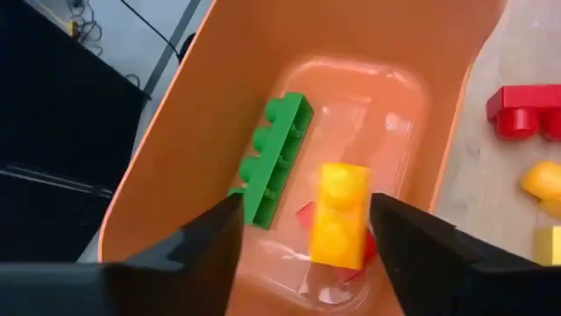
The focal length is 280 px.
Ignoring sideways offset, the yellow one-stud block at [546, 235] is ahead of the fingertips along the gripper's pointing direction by 75 millimetres.
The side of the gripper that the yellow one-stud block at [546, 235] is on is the right.
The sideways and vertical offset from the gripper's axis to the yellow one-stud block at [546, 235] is 178 millimetres right and 64 millimetres down.
